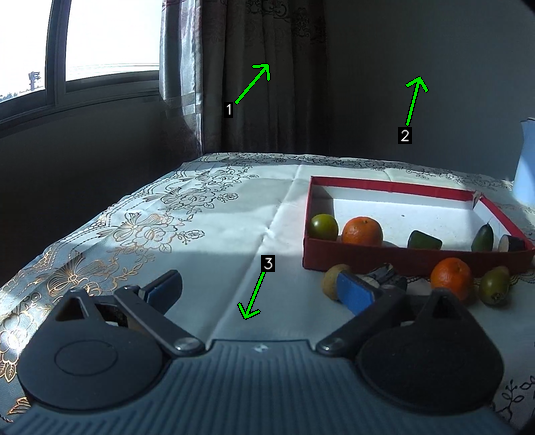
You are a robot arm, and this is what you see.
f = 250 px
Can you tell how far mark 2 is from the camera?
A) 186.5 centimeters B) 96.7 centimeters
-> B) 96.7 centimeters
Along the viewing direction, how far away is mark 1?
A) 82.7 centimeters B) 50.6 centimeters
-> A) 82.7 centimeters
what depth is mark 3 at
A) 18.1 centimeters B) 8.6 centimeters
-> A) 18.1 centimeters
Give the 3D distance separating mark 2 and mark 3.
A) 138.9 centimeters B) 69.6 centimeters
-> A) 138.9 centimeters
